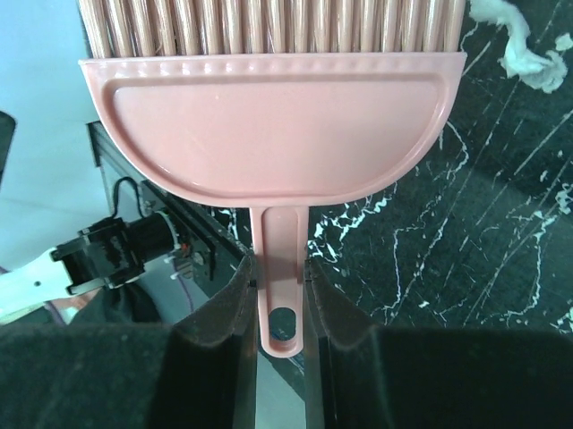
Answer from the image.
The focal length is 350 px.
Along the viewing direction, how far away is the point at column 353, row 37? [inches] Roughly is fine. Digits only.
4
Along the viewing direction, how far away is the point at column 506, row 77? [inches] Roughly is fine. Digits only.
6
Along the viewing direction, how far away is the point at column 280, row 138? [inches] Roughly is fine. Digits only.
5
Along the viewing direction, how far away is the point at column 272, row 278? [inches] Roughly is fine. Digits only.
6
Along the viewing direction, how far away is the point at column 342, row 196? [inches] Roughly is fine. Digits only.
5
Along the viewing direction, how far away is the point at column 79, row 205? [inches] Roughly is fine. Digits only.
28
